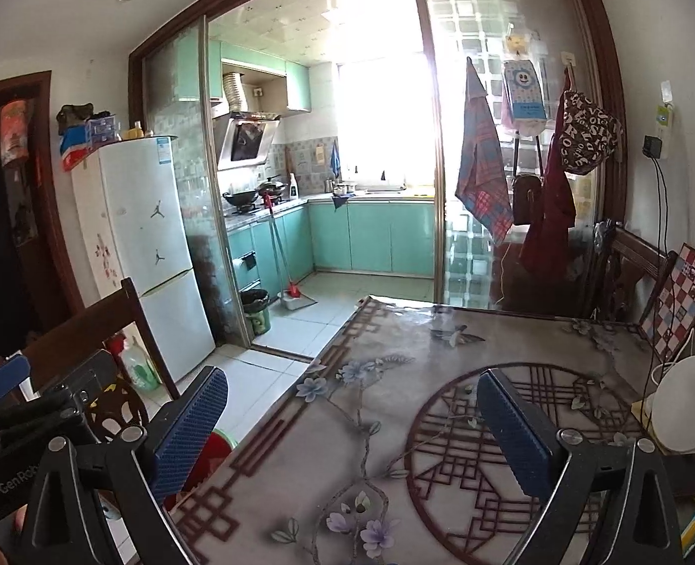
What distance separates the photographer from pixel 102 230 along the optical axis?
1.275 m

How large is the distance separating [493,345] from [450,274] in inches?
28.63

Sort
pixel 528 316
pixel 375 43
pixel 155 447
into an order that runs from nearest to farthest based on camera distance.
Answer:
pixel 155 447, pixel 528 316, pixel 375 43

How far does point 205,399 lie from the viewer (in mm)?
98

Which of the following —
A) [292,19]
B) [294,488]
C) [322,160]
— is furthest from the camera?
[322,160]

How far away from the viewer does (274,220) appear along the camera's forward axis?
235.2 cm

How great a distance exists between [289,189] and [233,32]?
1.681 m

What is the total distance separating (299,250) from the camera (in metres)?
2.923

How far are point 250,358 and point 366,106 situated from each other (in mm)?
2701

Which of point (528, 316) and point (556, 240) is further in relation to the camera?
point (556, 240)

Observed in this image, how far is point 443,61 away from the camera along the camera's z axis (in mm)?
942

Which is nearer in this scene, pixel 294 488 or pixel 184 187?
pixel 294 488

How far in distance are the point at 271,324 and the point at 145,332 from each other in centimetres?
167.4

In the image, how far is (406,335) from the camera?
2.236 ft

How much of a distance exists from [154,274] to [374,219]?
6.348ft

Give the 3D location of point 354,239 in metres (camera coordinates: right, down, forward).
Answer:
(0.069, -0.411, 2.939)

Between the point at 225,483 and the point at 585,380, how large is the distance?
655mm

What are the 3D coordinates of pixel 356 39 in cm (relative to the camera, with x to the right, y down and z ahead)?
(8.0, -225.9, 221.7)

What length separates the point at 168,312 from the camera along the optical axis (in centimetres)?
160.3

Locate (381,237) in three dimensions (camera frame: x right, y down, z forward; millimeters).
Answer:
(313, -421, 2831)

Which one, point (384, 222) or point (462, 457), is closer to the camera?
point (462, 457)

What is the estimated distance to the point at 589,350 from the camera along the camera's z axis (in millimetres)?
522

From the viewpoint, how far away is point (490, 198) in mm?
1038
